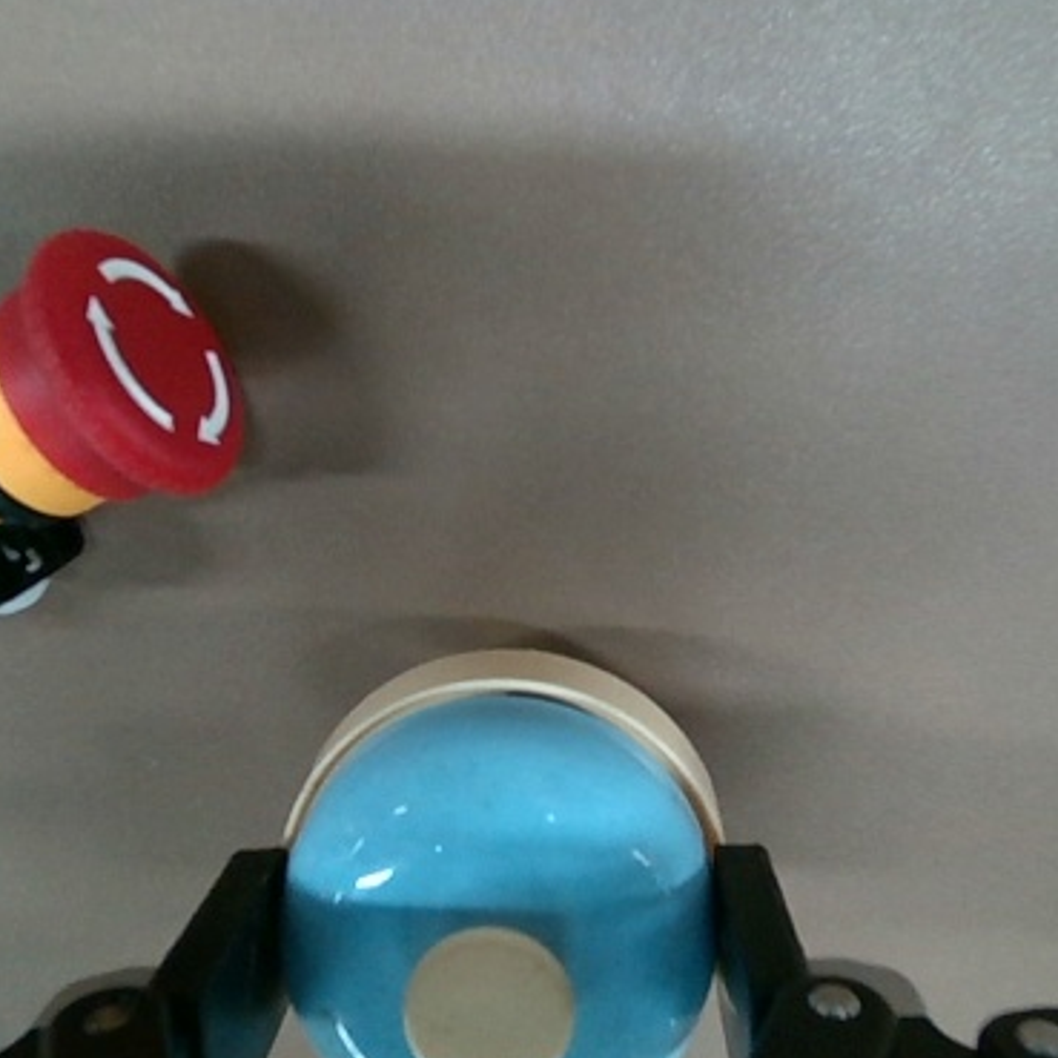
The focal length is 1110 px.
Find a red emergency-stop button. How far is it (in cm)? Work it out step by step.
Position in the image: (116, 374)
Edge pixels: (31, 268), (205, 489)
Span in pixels = √((205 − 31)² + (489 − 268)²) = 281 px
Actual span ≈ 3.5 cm
Depth = focal length × actual span ÷ span in pixels = 1110 × 3.5 ÷ 281 = 13.8 cm
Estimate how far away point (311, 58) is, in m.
0.155
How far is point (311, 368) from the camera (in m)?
0.167
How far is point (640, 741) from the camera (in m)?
0.155
